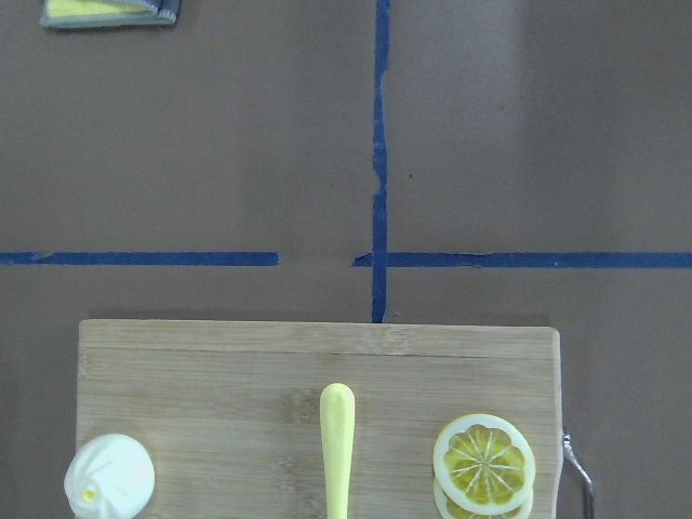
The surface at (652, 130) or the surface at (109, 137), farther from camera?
surface at (109, 137)
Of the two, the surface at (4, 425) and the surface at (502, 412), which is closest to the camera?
surface at (502, 412)
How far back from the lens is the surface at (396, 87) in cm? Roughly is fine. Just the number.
35
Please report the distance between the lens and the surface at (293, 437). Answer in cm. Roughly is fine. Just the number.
33
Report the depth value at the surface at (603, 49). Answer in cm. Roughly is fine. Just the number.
32
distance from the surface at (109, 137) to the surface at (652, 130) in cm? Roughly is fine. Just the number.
39
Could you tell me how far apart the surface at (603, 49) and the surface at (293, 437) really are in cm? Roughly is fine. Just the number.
33
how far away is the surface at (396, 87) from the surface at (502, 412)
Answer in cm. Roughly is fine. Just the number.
23
